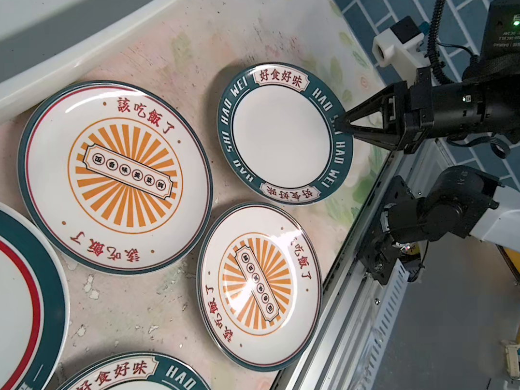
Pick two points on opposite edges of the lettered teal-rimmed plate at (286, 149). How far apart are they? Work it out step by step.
Actual size ≈ 18.7 cm
Edges: (263, 64), (304, 203)
Size in pixels = √((304 − 263)² + (203 − 64)²) = 145 px
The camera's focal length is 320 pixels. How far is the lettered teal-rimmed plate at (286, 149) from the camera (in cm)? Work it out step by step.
Depth = focal length × actual size / size in pixels = 320 × 18.7 / 145 = 41.3 cm
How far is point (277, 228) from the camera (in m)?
0.408
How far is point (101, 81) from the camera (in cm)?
31.6
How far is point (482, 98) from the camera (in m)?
0.350
